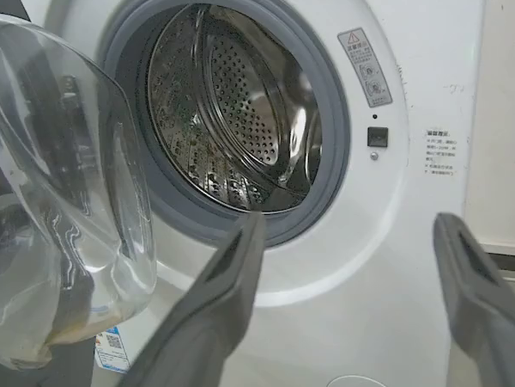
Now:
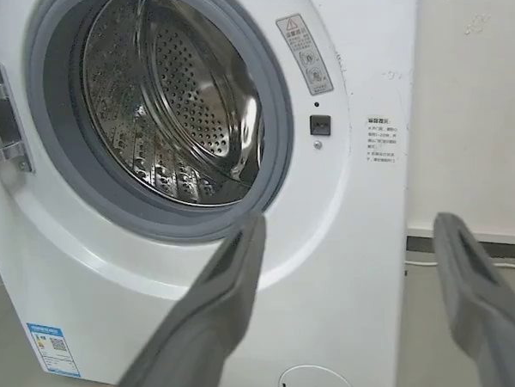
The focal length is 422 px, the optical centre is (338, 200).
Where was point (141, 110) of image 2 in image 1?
[195, 119]
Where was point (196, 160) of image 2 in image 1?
[245, 167]
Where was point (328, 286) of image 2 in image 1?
[379, 297]
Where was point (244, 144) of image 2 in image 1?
[292, 153]
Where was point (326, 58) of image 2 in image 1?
[386, 71]
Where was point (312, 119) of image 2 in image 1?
[370, 130]
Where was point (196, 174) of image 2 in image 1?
[245, 181]
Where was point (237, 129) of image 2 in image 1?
[286, 138]
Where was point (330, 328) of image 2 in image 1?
[379, 340]
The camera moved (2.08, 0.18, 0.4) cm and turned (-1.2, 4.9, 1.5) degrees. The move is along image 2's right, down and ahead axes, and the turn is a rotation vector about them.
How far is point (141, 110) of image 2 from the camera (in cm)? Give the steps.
Match in image 1: (195, 119)
Lens distortion: small
With the camera's turn undone = (195, 119) rotated by (1.2, -4.9, -1.5) degrees = (150, 111)
Parallax in x = 150 - 141 = 9 px, too small to triangulate
Depth by eye ≈ 76.5 cm
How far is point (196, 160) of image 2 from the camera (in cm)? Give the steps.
Match in image 1: (245, 167)
Lens distortion: small
With the camera's turn undone = (245, 167) rotated by (1.2, -4.9, -1.5) degrees = (205, 160)
Parallax in x = 205 - 196 = 9 px, too small to triangulate
Depth by eye ≈ 91.2 cm
